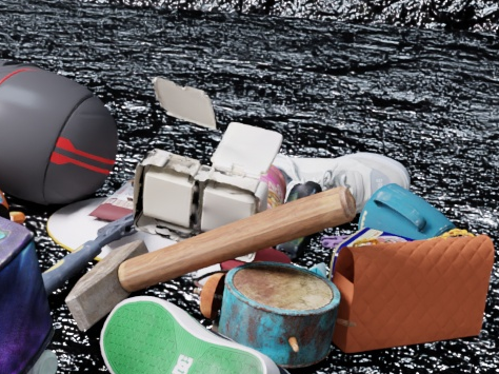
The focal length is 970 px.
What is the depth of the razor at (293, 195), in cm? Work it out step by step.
Edges: (313, 181), (292, 260)
Real span across the view ≈ 10.4 cm
Apparent span = √((313 − 292)² + (260 − 181)²) = 82 px
Distance = focal length × real span / apparent span = 970 × 10.4 / 82 = 123.0 cm
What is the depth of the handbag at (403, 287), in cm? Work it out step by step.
Edges: (332, 280), (493, 263)
Real span across the view ≈ 17.0 cm
Apparent span = √((493 − 332)² + (280 − 263)²) = 162 px
Distance = focal length × real span / apparent span = 970 × 17.0 / 162 = 101.8 cm
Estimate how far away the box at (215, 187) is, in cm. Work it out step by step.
Edges: (170, 81), (172, 237)
Real span across the view ≈ 16.8 cm
Apparent span = √((172 − 170)² + (237 − 81)²) = 156 px
Distance = focal length × real span / apparent span = 970 × 16.8 / 156 = 104.5 cm
